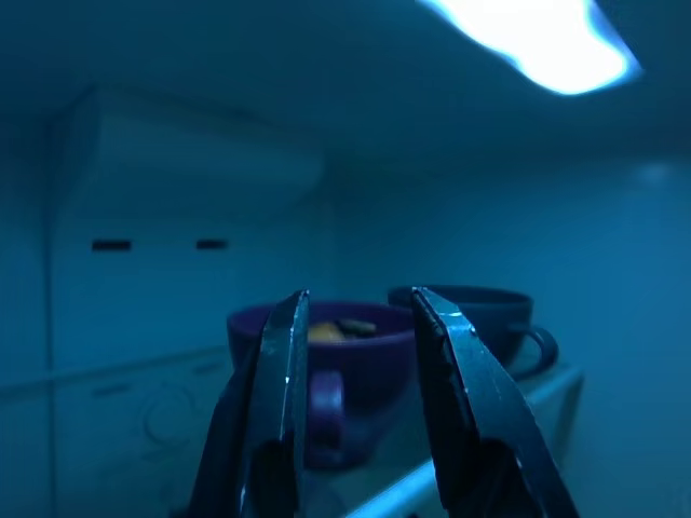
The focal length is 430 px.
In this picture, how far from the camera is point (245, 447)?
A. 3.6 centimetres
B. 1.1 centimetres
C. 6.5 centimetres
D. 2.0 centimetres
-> C. 6.5 centimetres
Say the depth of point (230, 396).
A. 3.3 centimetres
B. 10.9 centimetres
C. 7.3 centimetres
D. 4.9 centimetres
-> C. 7.3 centimetres
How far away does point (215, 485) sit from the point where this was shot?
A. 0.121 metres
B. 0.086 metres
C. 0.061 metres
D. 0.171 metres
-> C. 0.061 metres
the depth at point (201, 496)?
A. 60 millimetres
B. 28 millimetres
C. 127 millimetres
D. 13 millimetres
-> A. 60 millimetres
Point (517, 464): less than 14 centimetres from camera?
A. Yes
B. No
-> A. Yes
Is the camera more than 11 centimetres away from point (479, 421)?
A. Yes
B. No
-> B. No
